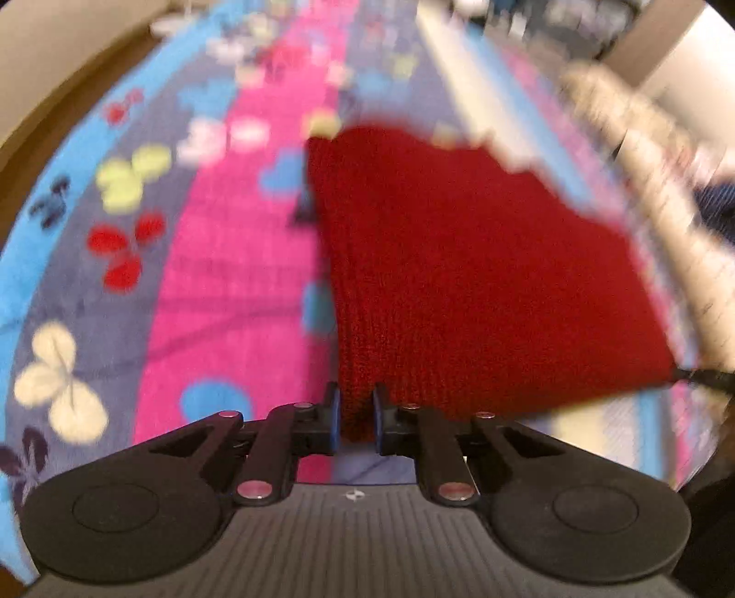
**What's the distance to the spot at x=304, y=342 from the camera position, in mm? Number only.**
204

**For this image, determine the depth of the spot at x=276, y=299. (Unit: mm) Number only.**
210

**Which is nearer in depth, the spot at x=185, y=72 or the spot at x=253, y=276?**
spot at x=253, y=276

**closer one? the spot at x=267, y=448 / the spot at x=543, y=520**
spot at x=543, y=520

**At what distance from the camera does the spot at x=378, y=67 appear, in mm? Number only.**
460

**How far is the spot at x=185, y=72 away from the spot at x=304, y=342, in mm? Number only.**
354

